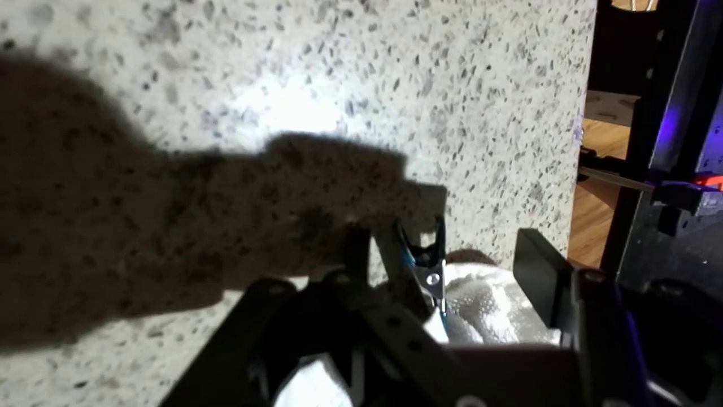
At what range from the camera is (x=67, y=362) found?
12.5 cm

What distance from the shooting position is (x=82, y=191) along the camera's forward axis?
0.366 feet

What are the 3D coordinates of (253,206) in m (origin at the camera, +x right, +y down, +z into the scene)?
(-0.037, 0.001, 0.138)

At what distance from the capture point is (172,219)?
0.413 ft

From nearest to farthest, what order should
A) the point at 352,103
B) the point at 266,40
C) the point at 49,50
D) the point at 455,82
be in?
the point at 49,50 < the point at 266,40 < the point at 352,103 < the point at 455,82

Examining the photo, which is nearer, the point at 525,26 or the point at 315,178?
the point at 315,178

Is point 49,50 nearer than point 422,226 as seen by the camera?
Yes

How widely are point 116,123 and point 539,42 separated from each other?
0.547ft

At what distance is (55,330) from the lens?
12.0cm

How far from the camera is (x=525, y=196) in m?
0.215

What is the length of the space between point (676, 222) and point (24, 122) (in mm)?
396

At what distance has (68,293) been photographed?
4.66 inches

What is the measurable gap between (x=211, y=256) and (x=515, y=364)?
97 mm

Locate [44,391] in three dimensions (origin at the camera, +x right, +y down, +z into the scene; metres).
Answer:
(-0.096, 0.056, 0.124)

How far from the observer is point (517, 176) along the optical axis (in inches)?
8.09

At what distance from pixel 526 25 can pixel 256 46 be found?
11.6 centimetres

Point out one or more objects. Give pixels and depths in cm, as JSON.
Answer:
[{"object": "teal-and-black spring clip", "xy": [431, 271], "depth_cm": 16.7}]

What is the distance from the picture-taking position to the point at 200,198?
0.128 metres
